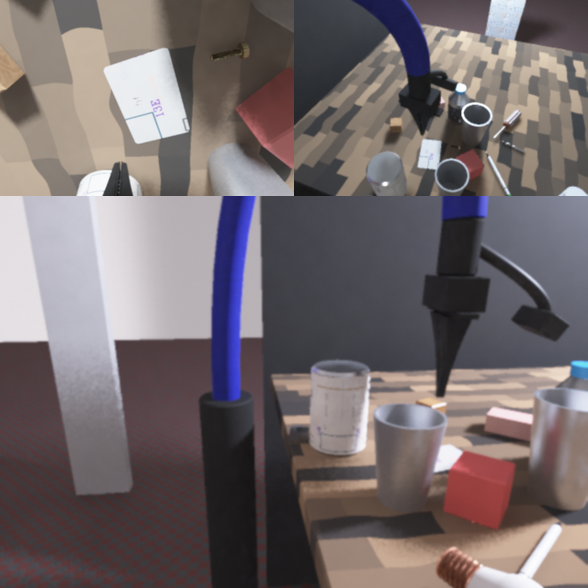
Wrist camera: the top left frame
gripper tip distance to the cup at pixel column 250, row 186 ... 10.8 centimeters
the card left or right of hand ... Right
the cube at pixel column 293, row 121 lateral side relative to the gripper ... Right
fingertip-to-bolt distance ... 11.6 centimeters
